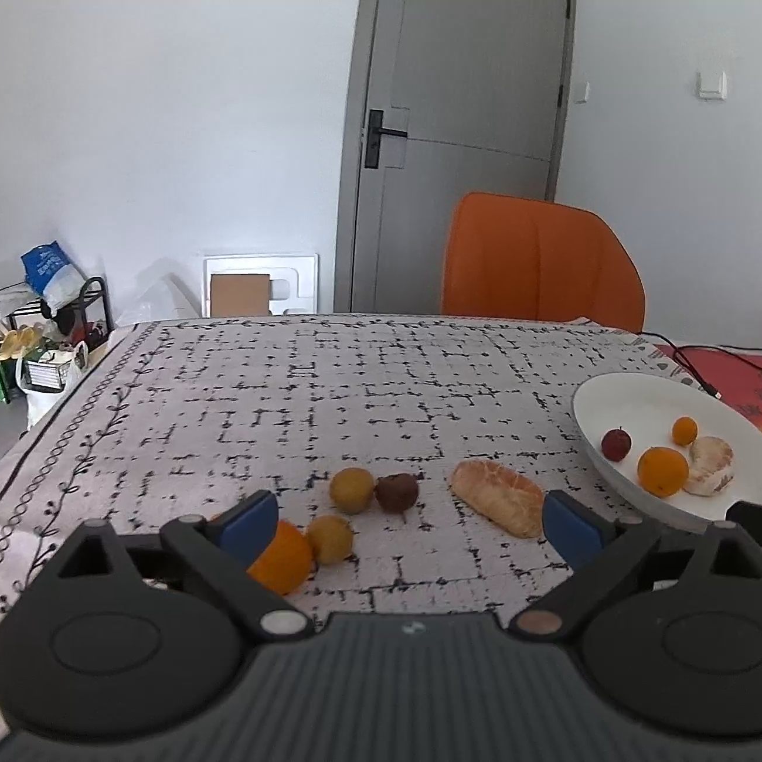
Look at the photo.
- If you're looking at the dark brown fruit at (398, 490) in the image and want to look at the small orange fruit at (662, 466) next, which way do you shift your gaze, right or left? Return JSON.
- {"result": "right"}
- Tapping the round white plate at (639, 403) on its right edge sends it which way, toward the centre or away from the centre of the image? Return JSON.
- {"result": "toward the centre"}
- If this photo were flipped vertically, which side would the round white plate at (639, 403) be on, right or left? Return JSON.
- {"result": "right"}
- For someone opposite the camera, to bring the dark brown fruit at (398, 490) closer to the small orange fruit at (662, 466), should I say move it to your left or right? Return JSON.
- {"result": "left"}
